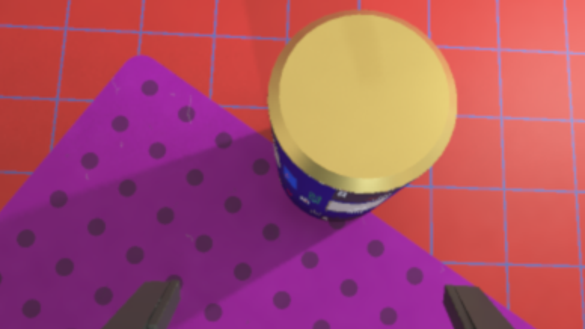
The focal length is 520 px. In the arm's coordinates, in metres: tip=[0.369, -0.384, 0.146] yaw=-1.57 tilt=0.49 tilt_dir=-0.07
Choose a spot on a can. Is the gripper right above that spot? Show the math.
Can: pixel (358, 112)
Going straight down, the gripper lands at: (301, 277)
Gap right in the picture: about 0.016 m
Gap up in the picture: about 0.057 m
Picture right, in the arm's axes = (cos(yaw), sin(yaw)) = (cos(-1.57), sin(-1.57)) = (0.001, -1.000)
Picture up, in the arm's axes = (-sin(yaw), cos(yaw)) = (1.000, 0.001)
Move = gap right * picture right + gap up * picture up = 0.016 * (0.001, -1.000) + 0.057 * (1.000, 0.001) = (0.057, -0.016) m
Target = tip + move = (0.369, -0.384) + (0.057, -0.016) = (0.426, -0.400) m
Distance to move = sqrt(0.057^2 + (-0.016)^2) = 0.059 m
Lined up (within 0.02 m)? 0.059 >= 0.02, so no
